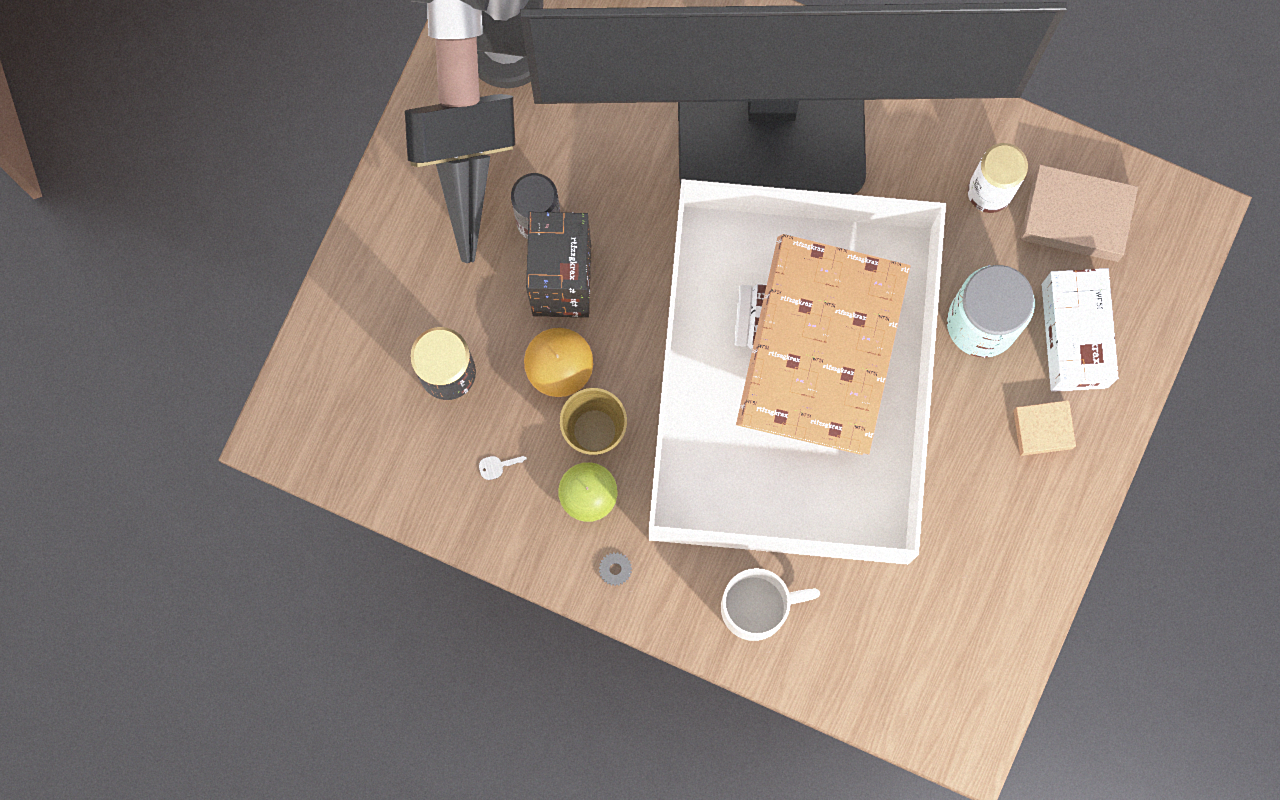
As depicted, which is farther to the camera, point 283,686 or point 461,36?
point 283,686

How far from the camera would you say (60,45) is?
405.0 centimetres

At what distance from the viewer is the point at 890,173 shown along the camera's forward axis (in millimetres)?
3124

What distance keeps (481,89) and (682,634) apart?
0.687 meters

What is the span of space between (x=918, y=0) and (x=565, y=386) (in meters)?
1.295

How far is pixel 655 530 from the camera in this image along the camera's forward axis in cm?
294.2

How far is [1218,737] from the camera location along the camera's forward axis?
388.8 cm

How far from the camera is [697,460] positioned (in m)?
3.071

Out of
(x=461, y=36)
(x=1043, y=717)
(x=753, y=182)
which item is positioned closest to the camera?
(x=461, y=36)

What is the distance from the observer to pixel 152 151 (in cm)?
402.4

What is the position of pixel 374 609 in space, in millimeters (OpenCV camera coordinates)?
(-393, 310, 3920)

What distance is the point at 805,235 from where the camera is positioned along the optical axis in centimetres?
311.0

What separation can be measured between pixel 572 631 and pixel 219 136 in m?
0.925

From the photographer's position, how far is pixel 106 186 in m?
4.016

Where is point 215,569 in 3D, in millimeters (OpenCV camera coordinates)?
(-629, 251, 3929)

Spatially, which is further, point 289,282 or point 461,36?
point 289,282

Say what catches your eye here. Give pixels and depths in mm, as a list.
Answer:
- box (559,264): 2932 mm
- can (443,363): 2968 mm

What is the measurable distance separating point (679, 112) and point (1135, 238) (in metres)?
0.556
